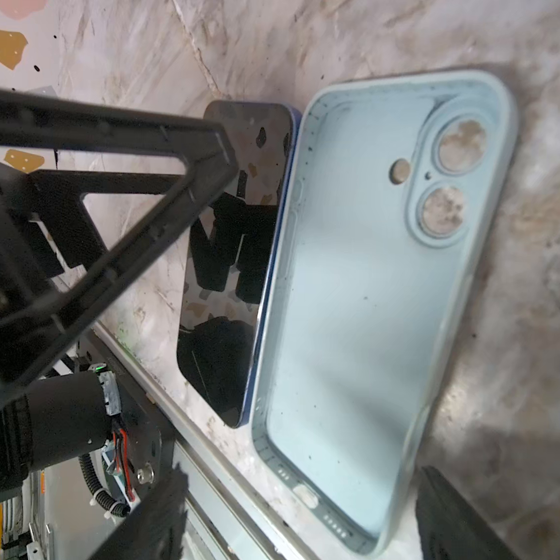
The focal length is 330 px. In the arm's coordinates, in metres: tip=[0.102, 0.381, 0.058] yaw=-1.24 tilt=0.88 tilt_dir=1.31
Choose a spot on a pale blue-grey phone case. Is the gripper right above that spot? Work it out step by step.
Pale blue-grey phone case: pixel (405, 143)
Going straight down, the gripper lands at: (370, 442)
Offset right in the picture ≈ 0.014 m
Offset up in the picture ≈ 0.096 m
Picture right, in the arm's axes = (cos(yaw), sin(yaw)) = (cos(-1.24), sin(-1.24)) = (0.325, -0.946)
Picture up, in the arm's axes = (-sin(yaw), cos(yaw)) = (0.946, 0.325)
Move = offset right * picture right + offset up * picture up = 0.014 * (0.325, -0.946) + 0.096 * (0.946, 0.325) = (0.095, 0.018) m
New position = tip + move = (0.102, 0.381) + (0.095, 0.018) = (0.197, 0.399) m
Length of the move = sqrt(0.095^2 + 0.018^2) = 0.097 m
Lined up (within 0.02 m)? 0.097 >= 0.02, so no
